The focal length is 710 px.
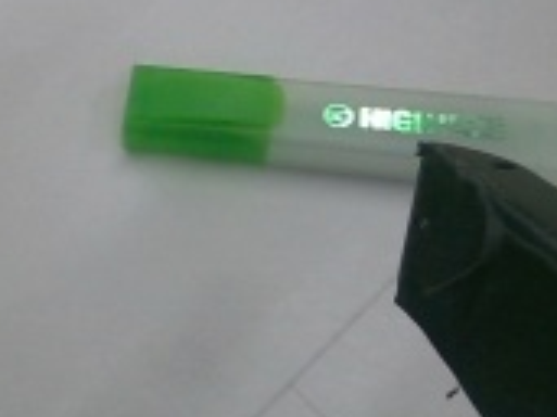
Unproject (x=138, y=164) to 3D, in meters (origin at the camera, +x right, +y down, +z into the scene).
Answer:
(-0.039, -0.012, 0.191)

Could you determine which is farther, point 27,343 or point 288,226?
point 288,226

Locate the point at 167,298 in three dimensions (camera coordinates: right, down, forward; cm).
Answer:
(-2.8, 2.3, 17.6)

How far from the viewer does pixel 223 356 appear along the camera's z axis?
17.2 centimetres

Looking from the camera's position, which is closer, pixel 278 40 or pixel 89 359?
pixel 89 359

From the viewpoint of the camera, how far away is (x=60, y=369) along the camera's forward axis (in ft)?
0.537

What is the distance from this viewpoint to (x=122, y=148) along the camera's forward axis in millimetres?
192

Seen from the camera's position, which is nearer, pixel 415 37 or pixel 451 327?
pixel 451 327

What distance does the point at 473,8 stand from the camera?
229 millimetres

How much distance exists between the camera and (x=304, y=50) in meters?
0.214

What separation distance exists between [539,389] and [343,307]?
93mm

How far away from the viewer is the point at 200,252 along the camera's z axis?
0.183 meters

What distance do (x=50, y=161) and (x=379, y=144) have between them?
0.291 feet

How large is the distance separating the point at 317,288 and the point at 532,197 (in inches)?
3.54

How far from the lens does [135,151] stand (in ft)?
0.631

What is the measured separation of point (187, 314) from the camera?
6.91 inches

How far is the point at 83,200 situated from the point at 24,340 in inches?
1.61

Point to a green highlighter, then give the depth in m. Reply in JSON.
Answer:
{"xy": [353, 125], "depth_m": 0.199}
